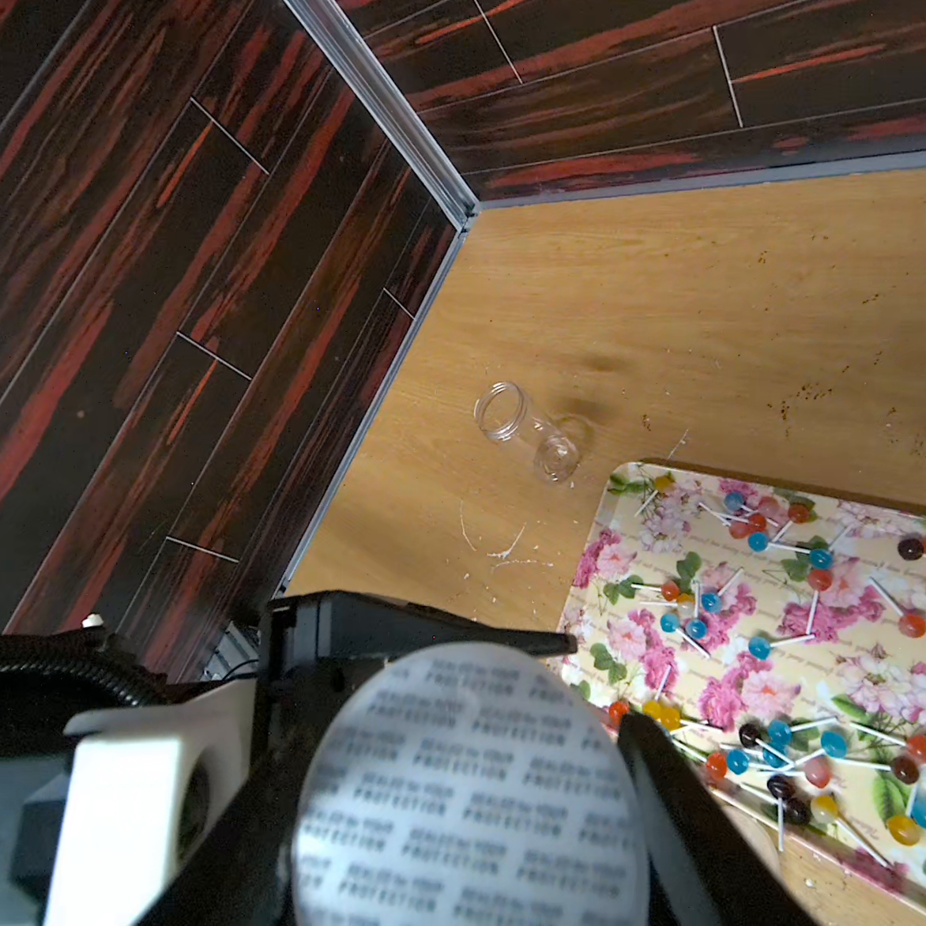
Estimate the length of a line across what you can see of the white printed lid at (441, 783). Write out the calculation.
Real size ≈ 4.6 cm
Edge pixels: (303, 783), (633, 783)
Size in the image = 633 − 303 = 330 px
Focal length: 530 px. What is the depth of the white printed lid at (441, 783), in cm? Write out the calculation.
Depth = focal length × real size / size in the image = 530 × 4.6 / 330 = 7.4 cm
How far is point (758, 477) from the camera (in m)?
0.445
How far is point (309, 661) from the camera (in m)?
0.177
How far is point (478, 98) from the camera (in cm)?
68.9
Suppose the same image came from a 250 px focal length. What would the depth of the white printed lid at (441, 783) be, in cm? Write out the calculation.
Depth = focal length × real size / size in the image = 250 × 4.6 / 330 = 3.5 cm
